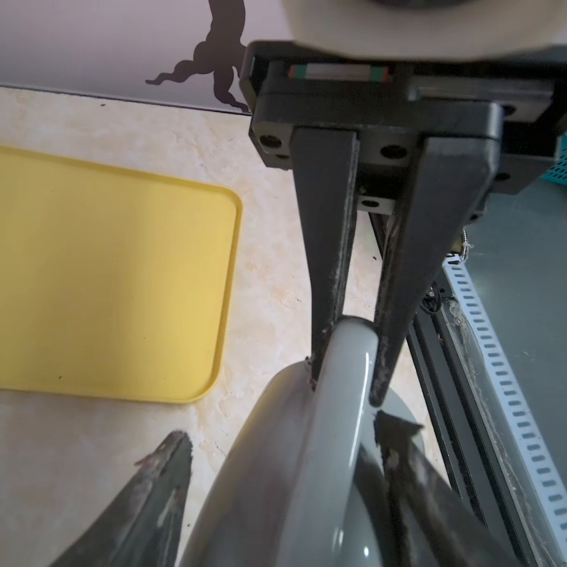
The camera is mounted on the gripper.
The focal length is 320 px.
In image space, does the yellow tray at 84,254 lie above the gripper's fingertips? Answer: yes
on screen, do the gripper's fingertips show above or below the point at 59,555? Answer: above
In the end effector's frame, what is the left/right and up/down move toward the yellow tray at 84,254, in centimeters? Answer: left: 22, then down: 6
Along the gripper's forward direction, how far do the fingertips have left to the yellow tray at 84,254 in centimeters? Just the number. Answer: 27
